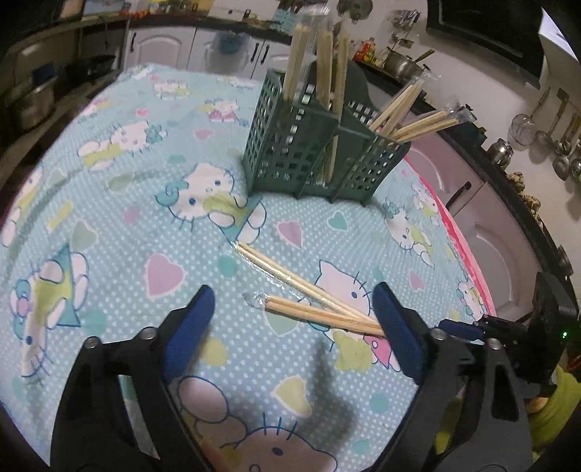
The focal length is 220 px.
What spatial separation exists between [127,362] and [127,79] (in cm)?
59.5

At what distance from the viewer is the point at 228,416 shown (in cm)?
10.0

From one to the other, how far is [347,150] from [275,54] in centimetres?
126.5

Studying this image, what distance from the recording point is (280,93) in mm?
157

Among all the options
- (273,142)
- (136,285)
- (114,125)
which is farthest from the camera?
(114,125)

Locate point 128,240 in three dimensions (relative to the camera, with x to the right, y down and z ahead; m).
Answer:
(-0.132, 0.008, 0.148)

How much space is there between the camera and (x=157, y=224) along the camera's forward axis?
6.62 inches

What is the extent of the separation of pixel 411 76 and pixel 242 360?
1394mm

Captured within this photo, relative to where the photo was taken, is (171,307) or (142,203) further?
(142,203)

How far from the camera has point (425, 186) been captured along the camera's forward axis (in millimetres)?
455

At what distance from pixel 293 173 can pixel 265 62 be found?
4.162 ft

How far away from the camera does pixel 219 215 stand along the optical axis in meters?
0.200

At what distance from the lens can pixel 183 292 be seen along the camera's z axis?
0.144m

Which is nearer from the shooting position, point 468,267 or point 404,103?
point 404,103

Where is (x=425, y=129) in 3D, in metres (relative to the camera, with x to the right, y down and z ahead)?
(0.161, -0.121, 0.211)

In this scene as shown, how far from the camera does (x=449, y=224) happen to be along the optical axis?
0.411m

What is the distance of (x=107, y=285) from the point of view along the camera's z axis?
11.9cm
